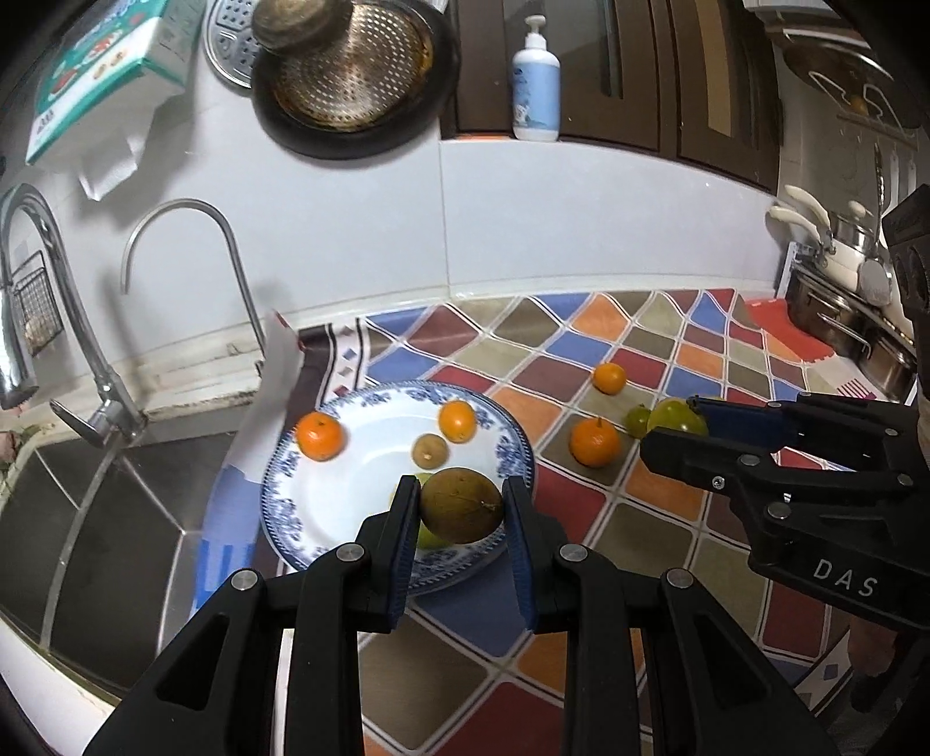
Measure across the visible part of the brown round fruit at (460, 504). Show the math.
Actual size ≈ 2.4 cm
Edges: (459, 467), (463, 544)
Size in pixels = √((463 - 459)² + (544 - 467)²) = 77 px
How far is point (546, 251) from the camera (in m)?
0.439
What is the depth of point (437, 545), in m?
0.212
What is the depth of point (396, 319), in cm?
42.7
